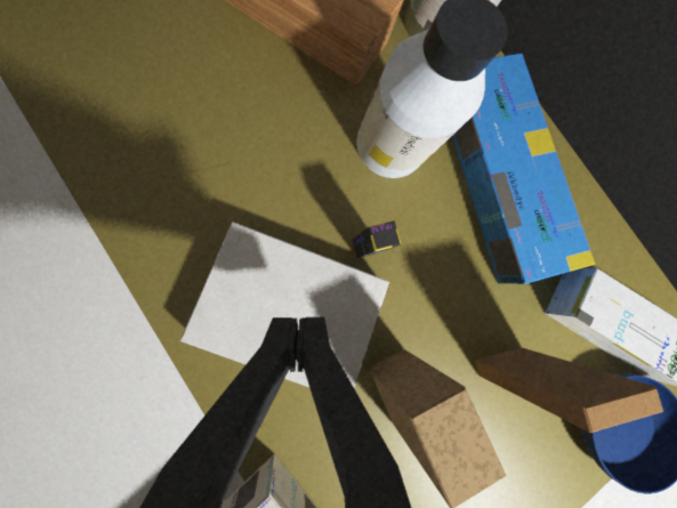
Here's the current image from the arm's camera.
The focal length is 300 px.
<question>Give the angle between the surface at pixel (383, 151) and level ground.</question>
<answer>90°</answer>
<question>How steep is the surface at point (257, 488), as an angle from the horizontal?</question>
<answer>90°</answer>
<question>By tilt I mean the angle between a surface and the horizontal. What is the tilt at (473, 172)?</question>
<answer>90°</answer>
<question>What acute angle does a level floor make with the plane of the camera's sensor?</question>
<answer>9°</answer>
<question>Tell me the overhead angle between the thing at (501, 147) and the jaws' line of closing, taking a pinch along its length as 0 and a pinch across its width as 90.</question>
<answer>76°</answer>
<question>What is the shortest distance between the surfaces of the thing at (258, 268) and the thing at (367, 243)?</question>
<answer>1cm</answer>
